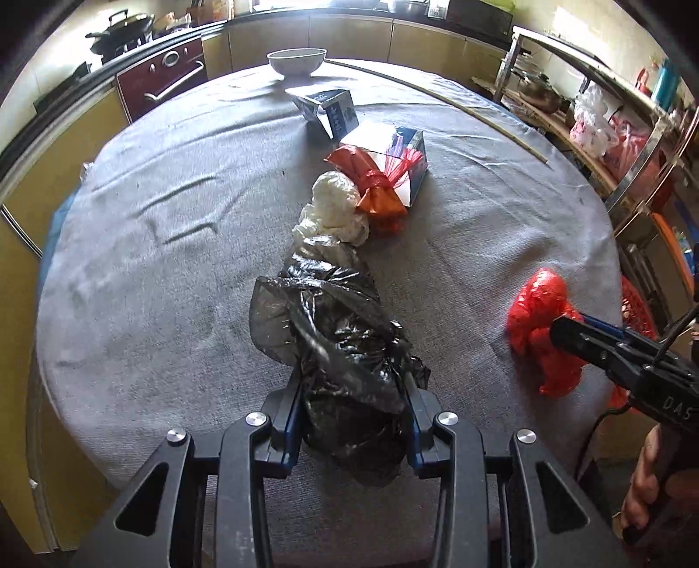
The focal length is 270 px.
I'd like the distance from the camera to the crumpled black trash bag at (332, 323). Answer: From the lens, the crumpled black trash bag at (332, 323) is about 4.2 in away.
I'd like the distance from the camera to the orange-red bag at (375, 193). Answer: From the lens, the orange-red bag at (375, 193) is about 6.6 in away.
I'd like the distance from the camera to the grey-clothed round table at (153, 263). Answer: From the lens, the grey-clothed round table at (153, 263) is about 6.9 in away.
